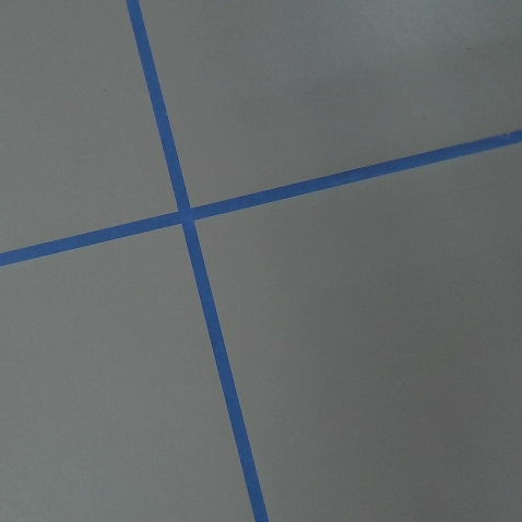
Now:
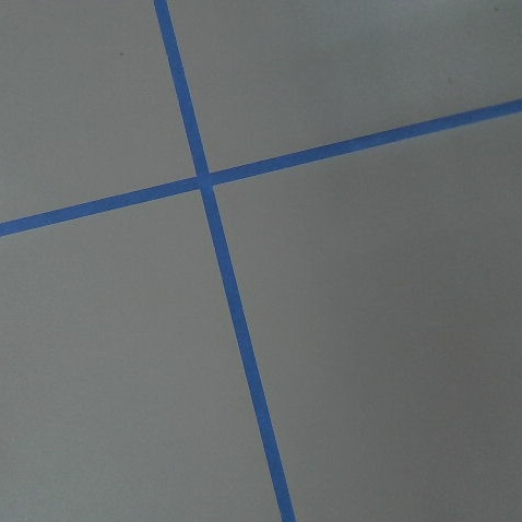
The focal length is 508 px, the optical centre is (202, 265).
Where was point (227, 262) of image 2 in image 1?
[209, 296]
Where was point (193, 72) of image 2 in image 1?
[175, 108]
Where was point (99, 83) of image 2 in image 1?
[82, 119]
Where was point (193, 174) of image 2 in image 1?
[175, 209]
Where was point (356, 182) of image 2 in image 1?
[334, 217]
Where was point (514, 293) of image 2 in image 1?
[488, 325]
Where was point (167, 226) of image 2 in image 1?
[149, 260]
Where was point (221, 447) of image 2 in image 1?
[202, 479]
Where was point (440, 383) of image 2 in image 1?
[417, 414]
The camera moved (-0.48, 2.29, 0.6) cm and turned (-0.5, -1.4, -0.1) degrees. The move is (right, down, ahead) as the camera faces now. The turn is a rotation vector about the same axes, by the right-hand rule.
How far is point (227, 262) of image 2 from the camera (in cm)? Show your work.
Same point in image 1: (209, 296)
Lens distortion: small
Without the rotation = (209, 296) rotated by (0.5, 1.4, 0.1) degrees = (221, 292)
Shift in y = 292 - 262 = 30 px
Pixels from centre = 292 - 265 = 27 px
Depth = (focal length * move down - pixels from centre * move ahead) / shift = (508 * 2.29 - 27 * 0.6) / 30 = (1163.32 - 16.2) / 30 = 1147.12 / 30 = 38.2 cm
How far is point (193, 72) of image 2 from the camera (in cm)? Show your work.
Same point in image 1: (175, 108)
Lens distortion: small
Without the rotation = (175, 108) rotated by (0.5, 1.4, 0.1) degrees = (188, 103)
Shift in y = 103 - 72 = 31 px
Pixels from centre = 103 - 265 = -162 px
Depth = (focal length * move down - pixels from centre * move ahead) / shift = (508 * 2.29 - (-162) * 0.6) / 31 = (1163.32 - (-97.2)) / 31 = 1260.52 / 31 = 40.7 cm
